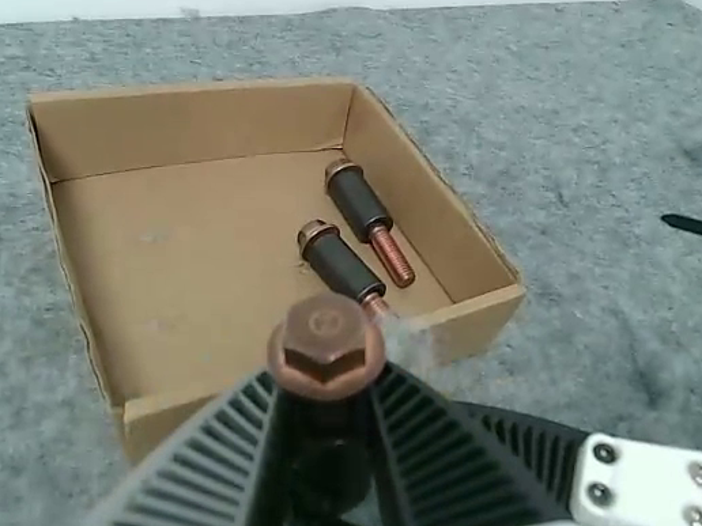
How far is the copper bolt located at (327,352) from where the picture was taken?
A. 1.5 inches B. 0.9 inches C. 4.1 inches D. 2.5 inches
C

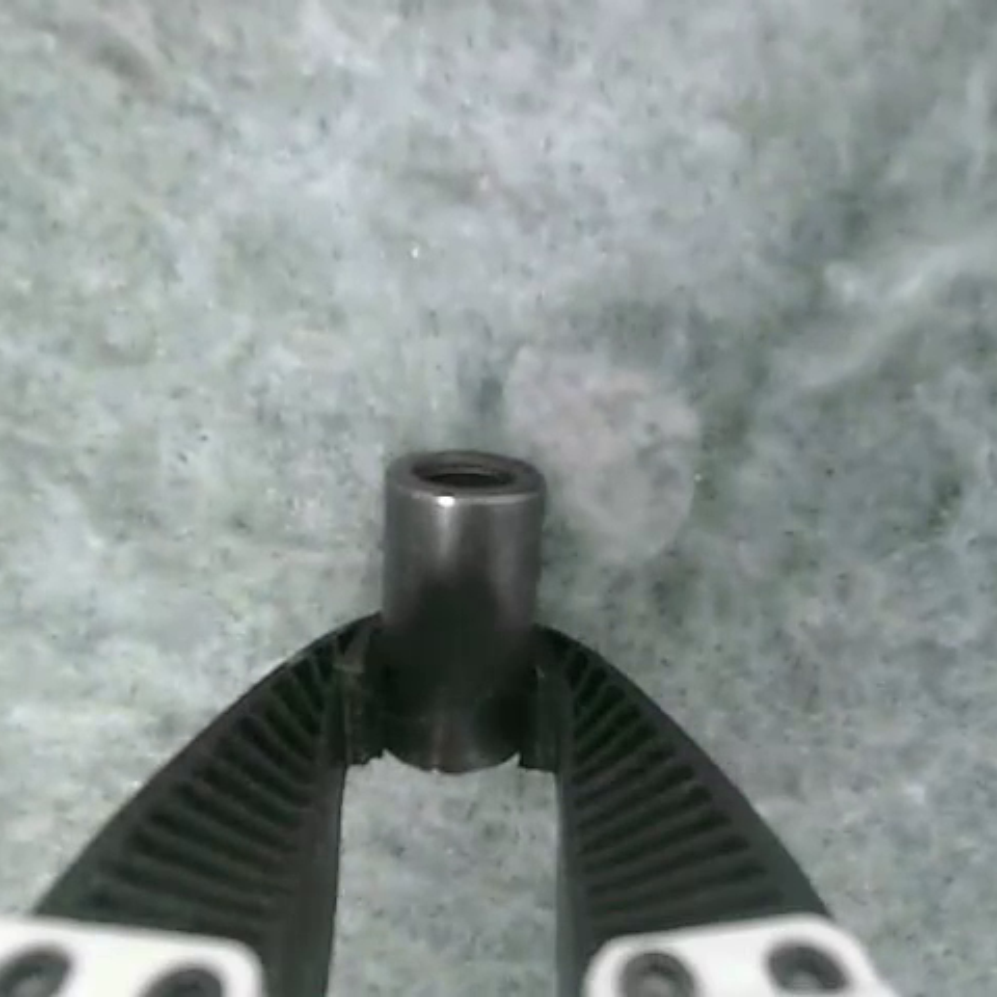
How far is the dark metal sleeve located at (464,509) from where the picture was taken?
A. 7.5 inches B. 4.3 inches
B

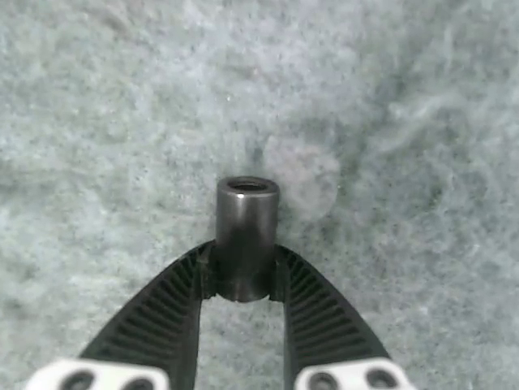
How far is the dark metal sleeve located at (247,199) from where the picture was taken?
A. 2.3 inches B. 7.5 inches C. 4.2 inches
C

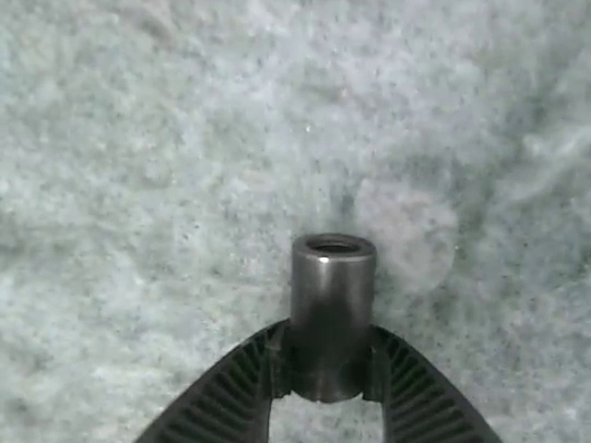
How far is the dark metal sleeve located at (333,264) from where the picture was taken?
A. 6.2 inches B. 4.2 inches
B

